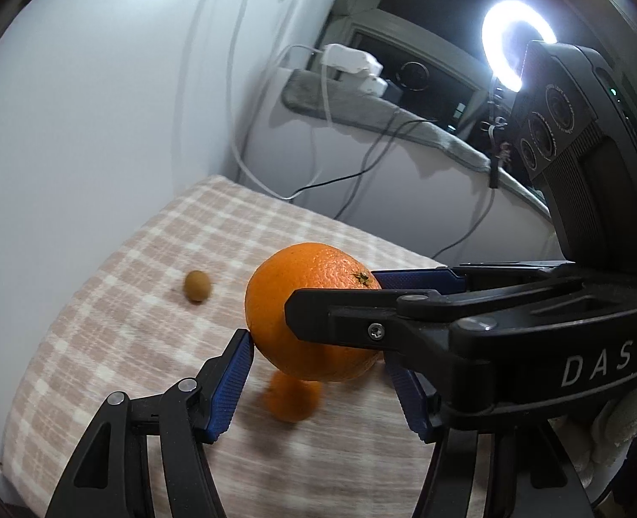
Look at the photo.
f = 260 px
Prompt: What depth would a depth sensor at the camera report for the spot at pixel 322,140? Give it in inches.
Response: 18.5 in.

Prompt: What depth would a depth sensor at the camera report for the spot at pixel 389,341? Give it in inches.
Response: 2.7 in.

Prompt: What depth would a depth sensor at the camera report for the spot at pixel 266,189? Give it in inches.
Response: 21.4 in.

Prompt: What depth would a depth sensor at the camera report for the spot at pixel 438,215? Give it in inches.
Response: 20.7 in.

Prompt: What depth would a depth sensor at the camera report for the spot at pixel 339,414? Give it in inches.
Response: 6.7 in.

